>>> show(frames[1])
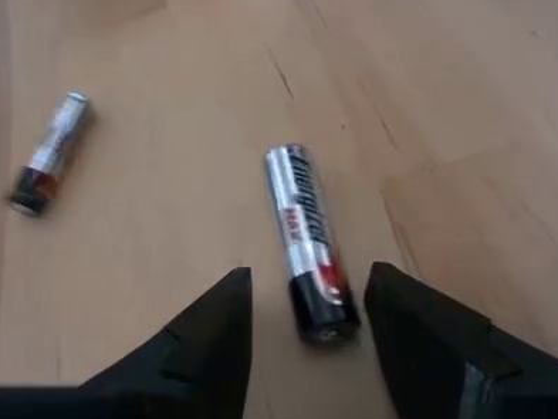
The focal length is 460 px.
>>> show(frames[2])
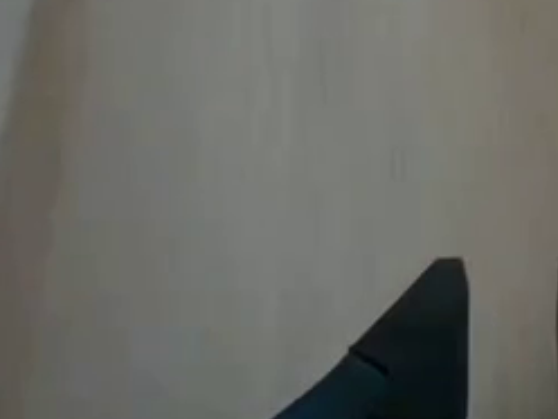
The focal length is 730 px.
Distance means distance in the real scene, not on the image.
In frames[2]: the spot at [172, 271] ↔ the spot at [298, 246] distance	2.4 cm.
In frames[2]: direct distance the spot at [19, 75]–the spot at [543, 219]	11.6 cm.
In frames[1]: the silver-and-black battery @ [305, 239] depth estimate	10.3 cm.
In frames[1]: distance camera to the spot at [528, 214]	10.5 cm.
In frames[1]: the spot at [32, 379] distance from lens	10.6 cm.
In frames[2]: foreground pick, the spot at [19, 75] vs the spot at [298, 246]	The spot at [298, 246].
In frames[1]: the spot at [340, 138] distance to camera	12.4 cm.
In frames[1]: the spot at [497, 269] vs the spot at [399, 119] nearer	The spot at [497, 269].
